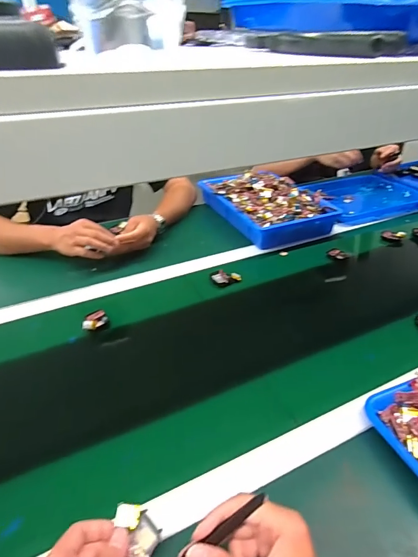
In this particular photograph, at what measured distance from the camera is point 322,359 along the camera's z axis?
23.51 inches

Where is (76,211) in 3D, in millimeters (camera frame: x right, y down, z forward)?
(-386, -196, 1039)

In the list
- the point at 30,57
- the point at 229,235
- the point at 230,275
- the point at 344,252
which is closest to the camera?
the point at 30,57

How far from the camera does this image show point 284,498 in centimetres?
39.3

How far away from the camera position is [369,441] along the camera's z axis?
437 millimetres

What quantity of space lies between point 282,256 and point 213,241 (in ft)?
0.595

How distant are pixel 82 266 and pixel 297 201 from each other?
0.541 m

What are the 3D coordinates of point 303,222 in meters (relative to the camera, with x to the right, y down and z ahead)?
(0.220, -0.130, 0.834)

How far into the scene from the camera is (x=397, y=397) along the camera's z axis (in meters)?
0.479

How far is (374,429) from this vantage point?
0.444 m

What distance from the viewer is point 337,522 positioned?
377mm

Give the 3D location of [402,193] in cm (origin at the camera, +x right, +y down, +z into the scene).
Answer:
(59.5, -26.2, 109.7)

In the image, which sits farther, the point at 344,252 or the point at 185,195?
the point at 185,195

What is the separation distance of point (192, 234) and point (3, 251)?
446 millimetres

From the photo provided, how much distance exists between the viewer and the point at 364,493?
0.397 m

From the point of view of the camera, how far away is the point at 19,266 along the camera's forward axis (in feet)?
2.711

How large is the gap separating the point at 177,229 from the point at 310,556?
0.775m

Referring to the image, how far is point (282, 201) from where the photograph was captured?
924 millimetres

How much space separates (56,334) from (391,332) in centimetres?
58.8

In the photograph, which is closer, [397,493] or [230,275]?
[397,493]

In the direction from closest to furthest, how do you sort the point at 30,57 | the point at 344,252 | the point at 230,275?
the point at 30,57
the point at 230,275
the point at 344,252

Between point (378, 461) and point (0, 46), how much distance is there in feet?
1.656
